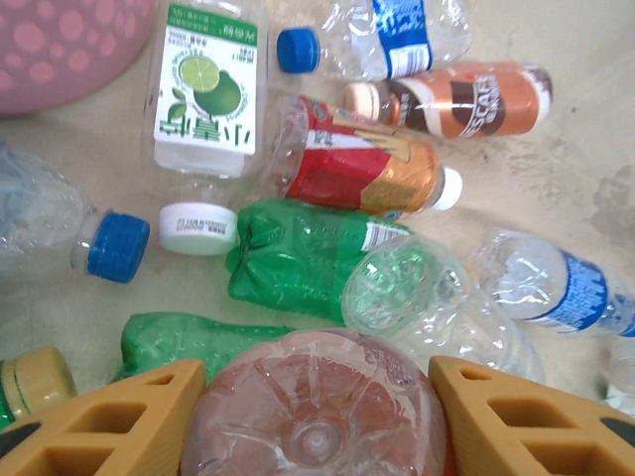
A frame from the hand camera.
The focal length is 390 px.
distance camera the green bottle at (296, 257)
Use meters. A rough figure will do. Maybe 0.20m.
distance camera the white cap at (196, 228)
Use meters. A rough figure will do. Maybe 0.19m.
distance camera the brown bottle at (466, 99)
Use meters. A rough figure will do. Maybe 0.28m.
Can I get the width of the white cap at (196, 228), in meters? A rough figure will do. Roughly 0.04m.
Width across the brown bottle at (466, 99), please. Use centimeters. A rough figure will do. Approximately 5cm.
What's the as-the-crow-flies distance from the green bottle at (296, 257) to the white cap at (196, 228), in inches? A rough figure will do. Best guess: 2in.
